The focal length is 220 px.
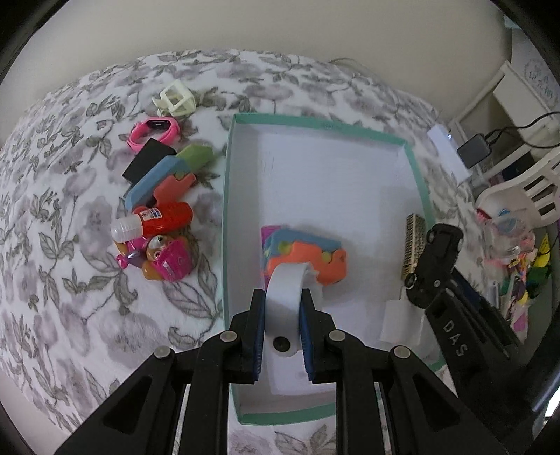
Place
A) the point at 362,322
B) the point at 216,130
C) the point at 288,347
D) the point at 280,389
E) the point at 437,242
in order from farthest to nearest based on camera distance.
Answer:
the point at 216,130
the point at 362,322
the point at 280,389
the point at 437,242
the point at 288,347

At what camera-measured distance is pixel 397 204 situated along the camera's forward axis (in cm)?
23.2

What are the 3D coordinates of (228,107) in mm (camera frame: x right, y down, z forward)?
(-66, -173, 234)

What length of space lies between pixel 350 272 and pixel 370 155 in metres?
0.155

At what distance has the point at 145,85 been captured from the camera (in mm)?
233

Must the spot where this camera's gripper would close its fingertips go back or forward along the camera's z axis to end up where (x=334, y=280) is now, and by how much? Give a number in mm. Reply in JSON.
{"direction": "forward", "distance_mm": 41}

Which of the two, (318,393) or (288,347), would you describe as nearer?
(288,347)

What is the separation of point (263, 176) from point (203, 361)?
18.4cm

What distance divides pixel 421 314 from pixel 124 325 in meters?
0.275

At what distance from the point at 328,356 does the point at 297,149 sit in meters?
0.214

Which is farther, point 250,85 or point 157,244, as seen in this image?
point 250,85

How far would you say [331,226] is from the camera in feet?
0.685

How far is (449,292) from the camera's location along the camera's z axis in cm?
8.2

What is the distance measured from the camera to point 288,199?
209mm

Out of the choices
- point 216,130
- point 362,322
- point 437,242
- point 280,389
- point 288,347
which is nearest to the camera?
point 288,347

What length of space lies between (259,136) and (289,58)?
0.236 m

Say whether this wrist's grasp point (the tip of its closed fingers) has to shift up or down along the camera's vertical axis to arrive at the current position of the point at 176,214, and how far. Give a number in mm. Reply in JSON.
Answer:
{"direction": "up", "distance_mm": 57}

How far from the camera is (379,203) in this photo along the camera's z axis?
227mm

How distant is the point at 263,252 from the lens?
17.5 centimetres

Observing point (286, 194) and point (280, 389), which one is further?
point (286, 194)

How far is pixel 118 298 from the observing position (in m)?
0.159

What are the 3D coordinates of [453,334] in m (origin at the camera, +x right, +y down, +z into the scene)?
(0.079, 0.042, 0.066)

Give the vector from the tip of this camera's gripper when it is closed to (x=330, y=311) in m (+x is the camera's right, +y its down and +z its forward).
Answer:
(0.047, 0.030, 0.056)

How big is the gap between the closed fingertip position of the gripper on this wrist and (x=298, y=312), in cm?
2.9

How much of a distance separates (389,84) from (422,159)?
0.730 feet

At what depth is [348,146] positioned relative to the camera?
24.1 cm

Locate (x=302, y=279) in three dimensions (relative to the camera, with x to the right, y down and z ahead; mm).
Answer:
(13, 21, 113)
